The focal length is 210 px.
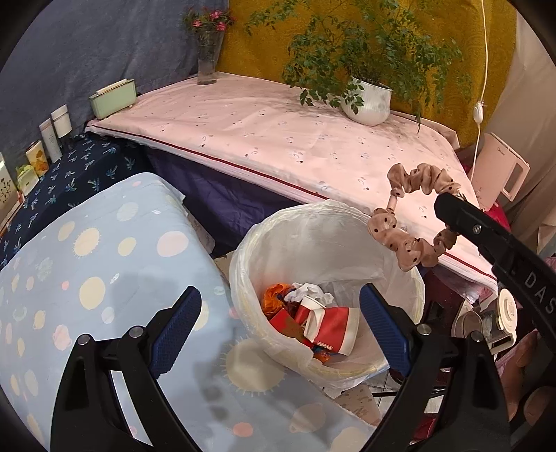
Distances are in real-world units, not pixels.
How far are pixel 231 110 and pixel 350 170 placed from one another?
1.288ft

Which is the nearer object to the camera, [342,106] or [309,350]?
[309,350]

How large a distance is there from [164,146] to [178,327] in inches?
17.91

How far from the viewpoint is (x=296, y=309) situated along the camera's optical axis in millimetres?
369

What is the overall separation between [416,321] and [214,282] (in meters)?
0.258

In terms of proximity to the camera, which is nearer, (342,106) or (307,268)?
(307,268)

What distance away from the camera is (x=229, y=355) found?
18.9cm

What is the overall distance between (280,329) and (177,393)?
0.196 meters

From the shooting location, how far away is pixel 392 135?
555 mm

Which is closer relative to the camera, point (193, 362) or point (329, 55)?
point (193, 362)

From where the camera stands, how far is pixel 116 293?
211 mm

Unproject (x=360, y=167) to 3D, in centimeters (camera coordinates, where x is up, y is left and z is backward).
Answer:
(11.4, -16.1, -38.8)

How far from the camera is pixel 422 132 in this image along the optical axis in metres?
0.623

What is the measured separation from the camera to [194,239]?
0.963 feet

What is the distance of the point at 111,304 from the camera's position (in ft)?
0.654

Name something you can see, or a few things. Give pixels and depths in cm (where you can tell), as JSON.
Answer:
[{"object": "polka-dot scrunchie", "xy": [414, 216], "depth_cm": 30.7}, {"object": "round bin", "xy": [415, 289], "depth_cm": 24.1}, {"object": "light blue cloth", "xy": [90, 264]}, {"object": "pale pink cloth", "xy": [264, 139], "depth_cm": 42.0}]

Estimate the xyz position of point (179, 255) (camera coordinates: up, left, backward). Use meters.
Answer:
(-0.040, 0.134, -0.264)

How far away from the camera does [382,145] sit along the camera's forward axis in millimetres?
479
